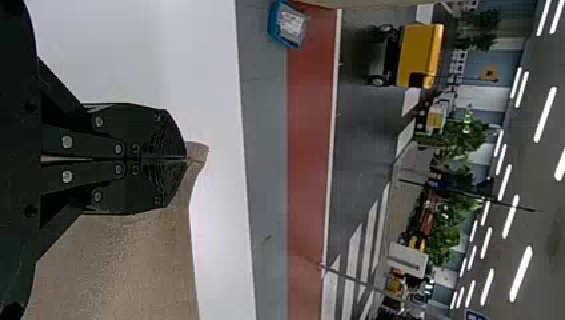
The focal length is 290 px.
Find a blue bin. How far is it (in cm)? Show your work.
Location: (275, 23)
Edges: (268, 20), (304, 27)
Apparent span = √((304 − 268)² + (27 − 20)²) = 37 px
True span ≈ 23.9 cm
Depth = focal length × true span / apparent span = 290 × 23.9 / 37 = 187.3 cm
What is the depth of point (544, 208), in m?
5.10
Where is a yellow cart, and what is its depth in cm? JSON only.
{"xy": [420, 55], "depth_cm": 334.0}
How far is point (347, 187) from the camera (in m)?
3.92
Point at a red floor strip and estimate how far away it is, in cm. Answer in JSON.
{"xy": [308, 140], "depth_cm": 268.1}
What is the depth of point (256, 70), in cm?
185.2
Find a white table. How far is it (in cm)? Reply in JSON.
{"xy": [140, 60], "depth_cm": 36.3}
